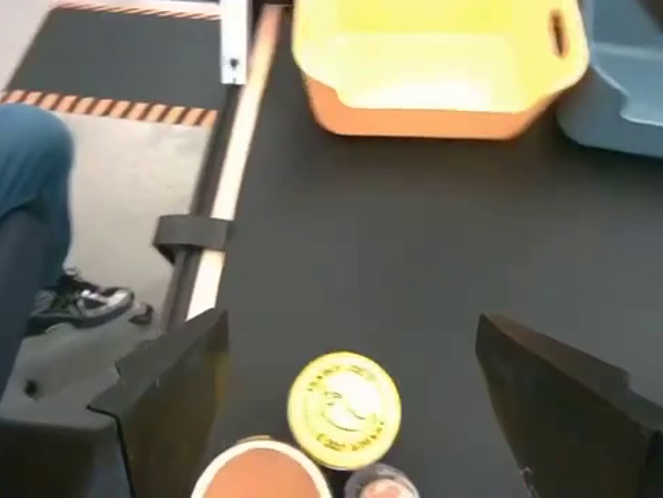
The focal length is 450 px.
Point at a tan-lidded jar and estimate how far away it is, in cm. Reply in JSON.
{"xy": [265, 475], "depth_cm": 18.6}
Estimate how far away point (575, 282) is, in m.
0.324
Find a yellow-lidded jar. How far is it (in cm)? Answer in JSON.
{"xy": [344, 406], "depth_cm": 19.3}
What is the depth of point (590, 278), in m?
0.325
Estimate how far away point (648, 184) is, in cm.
35.5
